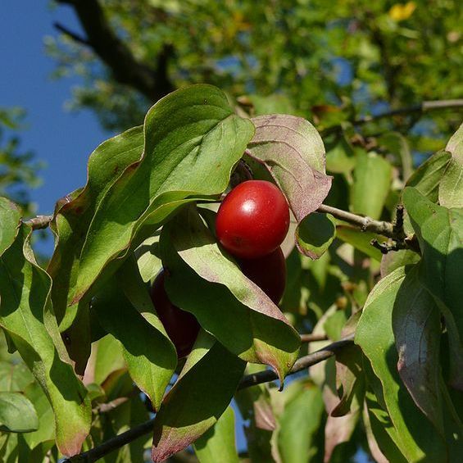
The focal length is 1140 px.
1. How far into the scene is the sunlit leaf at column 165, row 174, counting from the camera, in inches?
10.3
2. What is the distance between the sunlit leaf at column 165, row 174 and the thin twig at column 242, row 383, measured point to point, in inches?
2.6
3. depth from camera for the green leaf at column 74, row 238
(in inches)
10.2
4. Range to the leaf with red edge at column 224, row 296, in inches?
10.3
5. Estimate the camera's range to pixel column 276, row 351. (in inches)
10.1
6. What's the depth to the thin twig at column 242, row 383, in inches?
11.7
